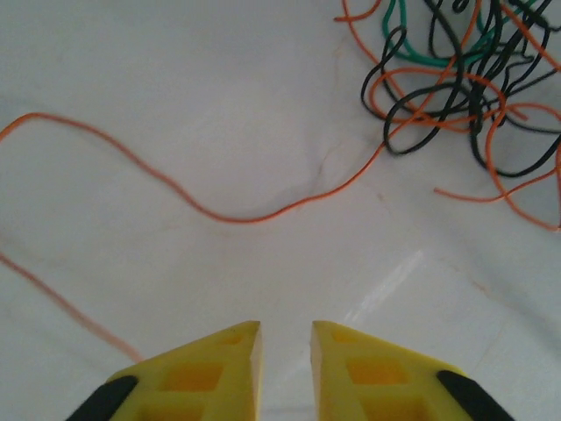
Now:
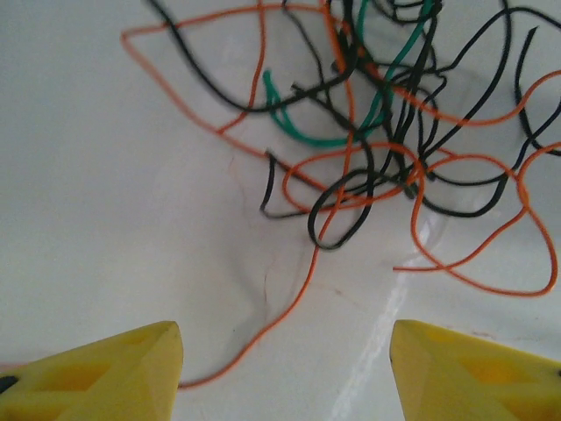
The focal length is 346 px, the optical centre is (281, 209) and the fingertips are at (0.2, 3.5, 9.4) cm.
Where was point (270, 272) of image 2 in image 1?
[332, 153]
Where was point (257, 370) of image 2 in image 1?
[288, 232]
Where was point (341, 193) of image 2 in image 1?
[417, 112]
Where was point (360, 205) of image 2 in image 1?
[431, 124]
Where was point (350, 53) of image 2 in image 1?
out of view
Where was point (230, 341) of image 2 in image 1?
[278, 196]
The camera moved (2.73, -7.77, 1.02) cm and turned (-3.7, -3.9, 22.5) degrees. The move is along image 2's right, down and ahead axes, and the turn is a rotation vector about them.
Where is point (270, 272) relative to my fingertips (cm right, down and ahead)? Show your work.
Match in image 1: (332, 153)
Lens distortion: small
Without the rotation = (332, 153) rotated by (3.7, 3.9, -22.5) degrees = (326, 109)
Shift in y = 109 − 272 = -163 px
Pixels from centre = 109 − 209 = -100 px
Depth = (focal length × move down − pixels from centre × move ahead) ÷ shift = (346 × (-7.77) − (-100) × 1.02) ÷ (-163) = (-2688.42 − (-102)) ÷ (-163) = -2586.42 ÷ (-163) = 15.9 cm
Right of the camera = (x − centre x) × depth ÷ focal length = (270 − 281) × 15.9 ÷ 346 = -0.5 cm
Down from the camera = (y − centre y) × depth ÷ focal length = (272 − 209) × 15.9 ÷ 346 = 2.9 cm
Offset = (right, down, depth) − fingertips = (-0.5, 2.9, 15.9) − (0.2, 3.5, 9.4) = (-0.7, -0.6, 6.5) cm
Between the fingers? no
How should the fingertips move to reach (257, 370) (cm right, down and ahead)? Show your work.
Match in image 1: (288, 232)
Lens distortion: small
Without the rotation = (288, 232) rotated by (3.7, 3.9, -22.5) degrees = (315, 201)
Shift in y = 201 − 370 = -169 px
Pixels from centre = 201 − 209 = -8 px
Depth = (focal length × move down − pixels from centre × move ahead) ÷ shift = (346 × (-7.77) − (-8) × 1.02) ÷ (-169) = (-2688.42 − (-8.16)) ÷ (-169) = -2680.26 ÷ (-169) = 15.9 cm
Right of the camera = (x − centre x) × depth ÷ focal length = (257 − 281) × 15.9 ÷ 346 = -1.1 cm
Down from the camera = (y − centre y) × depth ÷ focal length = (370 − 209) × 15.9 ÷ 346 = 7.4 cm
Offset = (right, down, depth) − fingertips = (-1.1, 7.4, 15.9) − (0.2, 3.5, 9.4) = (-1.3, 3.9, 6.5) cm
Between the fingers? no
